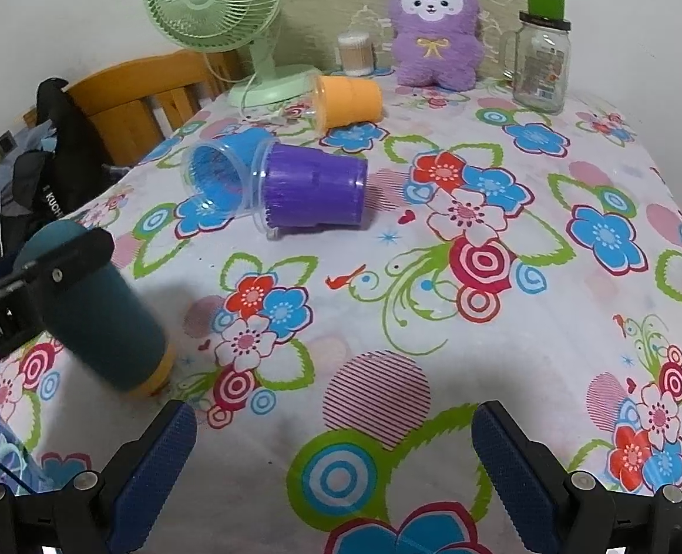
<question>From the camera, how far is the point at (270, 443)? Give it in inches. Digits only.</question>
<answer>7.1</answer>
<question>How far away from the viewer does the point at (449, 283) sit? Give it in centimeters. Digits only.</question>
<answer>23.6</answer>
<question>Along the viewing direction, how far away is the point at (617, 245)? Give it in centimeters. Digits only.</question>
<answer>23.8</answer>
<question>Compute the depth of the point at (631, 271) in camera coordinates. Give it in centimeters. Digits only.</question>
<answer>21.9</answer>
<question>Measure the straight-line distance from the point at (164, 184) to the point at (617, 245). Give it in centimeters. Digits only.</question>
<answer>48.3</answer>
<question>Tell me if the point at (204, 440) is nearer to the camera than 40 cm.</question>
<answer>yes</answer>
